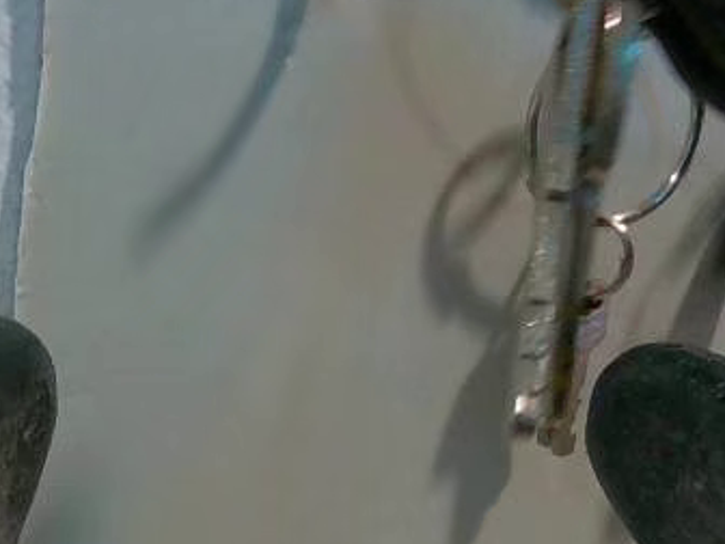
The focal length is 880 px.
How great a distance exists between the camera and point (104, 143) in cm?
15.0

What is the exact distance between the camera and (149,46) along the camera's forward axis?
0.487 ft

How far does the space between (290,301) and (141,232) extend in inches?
1.32

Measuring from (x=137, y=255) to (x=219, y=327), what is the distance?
2.2cm

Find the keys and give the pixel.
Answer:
(559,234)

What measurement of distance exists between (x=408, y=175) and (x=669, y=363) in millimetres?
90

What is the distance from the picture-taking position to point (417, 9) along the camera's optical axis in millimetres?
167

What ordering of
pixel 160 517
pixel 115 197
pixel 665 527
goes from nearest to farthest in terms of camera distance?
1. pixel 665 527
2. pixel 115 197
3. pixel 160 517

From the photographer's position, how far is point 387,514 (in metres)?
0.202

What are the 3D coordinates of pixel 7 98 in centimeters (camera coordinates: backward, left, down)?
(-14.3, 6.0, -2.9)

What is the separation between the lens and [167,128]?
0.505 feet

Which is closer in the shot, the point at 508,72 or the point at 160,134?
the point at 160,134

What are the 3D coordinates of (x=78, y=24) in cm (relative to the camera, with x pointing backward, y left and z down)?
(-14.3, 4.7, -4.1)

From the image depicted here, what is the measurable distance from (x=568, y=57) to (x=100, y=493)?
119mm

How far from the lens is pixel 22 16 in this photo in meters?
0.140

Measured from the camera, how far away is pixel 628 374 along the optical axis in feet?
0.326

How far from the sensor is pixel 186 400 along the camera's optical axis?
0.171 metres

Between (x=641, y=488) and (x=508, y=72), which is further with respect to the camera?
(x=508, y=72)
